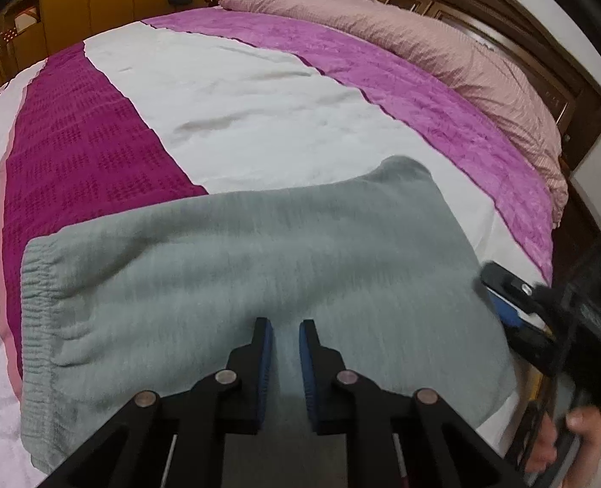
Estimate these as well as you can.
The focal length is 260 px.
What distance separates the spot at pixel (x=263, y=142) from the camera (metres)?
Approx. 0.225 metres.
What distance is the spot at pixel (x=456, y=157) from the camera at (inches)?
Approx. 11.9 inches.
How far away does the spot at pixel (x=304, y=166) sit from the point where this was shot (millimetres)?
Approx. 215 millimetres.
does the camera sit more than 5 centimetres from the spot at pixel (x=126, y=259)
Yes.
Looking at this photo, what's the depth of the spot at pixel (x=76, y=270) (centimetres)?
Approx. 9.7 centimetres.
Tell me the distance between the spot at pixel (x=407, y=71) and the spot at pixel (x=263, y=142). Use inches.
Approx. 21.1 inches.
